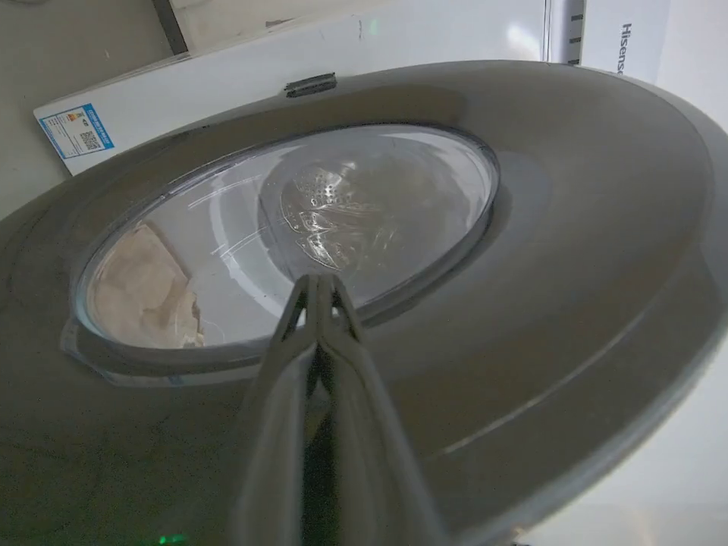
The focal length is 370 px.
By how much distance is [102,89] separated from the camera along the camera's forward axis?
54.3 centimetres

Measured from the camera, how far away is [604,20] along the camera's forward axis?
50.0 cm

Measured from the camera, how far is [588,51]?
0.521m

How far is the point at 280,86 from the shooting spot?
0.547m

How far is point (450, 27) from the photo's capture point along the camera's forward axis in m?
0.506

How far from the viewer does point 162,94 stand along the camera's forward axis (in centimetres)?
55.3

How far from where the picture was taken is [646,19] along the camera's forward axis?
49.8cm

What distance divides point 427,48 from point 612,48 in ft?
0.832

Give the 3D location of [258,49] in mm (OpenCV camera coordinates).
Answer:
(-156, -331, 521)

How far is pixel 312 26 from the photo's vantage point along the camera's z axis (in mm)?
503

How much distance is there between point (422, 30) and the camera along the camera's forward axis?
0.508 metres

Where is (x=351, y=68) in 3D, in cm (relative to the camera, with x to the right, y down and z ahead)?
(-1.8, -30.0, 53.4)

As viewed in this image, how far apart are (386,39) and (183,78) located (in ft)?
1.037

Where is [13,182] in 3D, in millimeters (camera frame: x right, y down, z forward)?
(-540, -140, 501)
